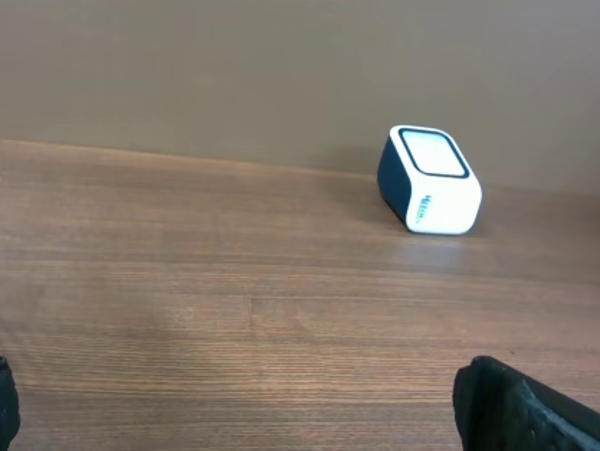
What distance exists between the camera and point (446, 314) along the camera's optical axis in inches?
16.81

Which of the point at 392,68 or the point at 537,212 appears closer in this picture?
the point at 392,68

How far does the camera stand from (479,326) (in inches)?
16.67

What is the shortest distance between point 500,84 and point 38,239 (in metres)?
0.594

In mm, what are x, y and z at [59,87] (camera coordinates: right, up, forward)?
(-288, 166, 526)

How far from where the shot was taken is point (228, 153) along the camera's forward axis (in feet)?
2.031

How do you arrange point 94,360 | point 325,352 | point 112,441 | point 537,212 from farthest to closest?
point 537,212, point 325,352, point 94,360, point 112,441

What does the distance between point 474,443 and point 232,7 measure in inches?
20.81

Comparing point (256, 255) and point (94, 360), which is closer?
point (94, 360)

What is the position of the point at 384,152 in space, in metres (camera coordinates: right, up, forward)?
(0.103, 0.091, 0.594)

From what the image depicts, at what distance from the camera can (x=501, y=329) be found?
0.427m

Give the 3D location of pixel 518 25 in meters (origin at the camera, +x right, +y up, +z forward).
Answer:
(0.270, 0.249, 0.609)

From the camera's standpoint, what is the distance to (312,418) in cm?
29.9

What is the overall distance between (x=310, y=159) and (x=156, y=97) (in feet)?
0.728

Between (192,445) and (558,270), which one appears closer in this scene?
(192,445)

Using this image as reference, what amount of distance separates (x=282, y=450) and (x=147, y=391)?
9.0 centimetres

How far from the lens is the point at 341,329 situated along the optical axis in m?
0.379

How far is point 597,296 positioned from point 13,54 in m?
0.686

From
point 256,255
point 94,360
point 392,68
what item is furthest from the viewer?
point 392,68

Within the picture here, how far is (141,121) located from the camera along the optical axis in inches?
22.47

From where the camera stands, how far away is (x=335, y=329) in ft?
1.239

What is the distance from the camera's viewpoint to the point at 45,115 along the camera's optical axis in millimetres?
539

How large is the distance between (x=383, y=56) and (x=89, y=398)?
50.8 centimetres
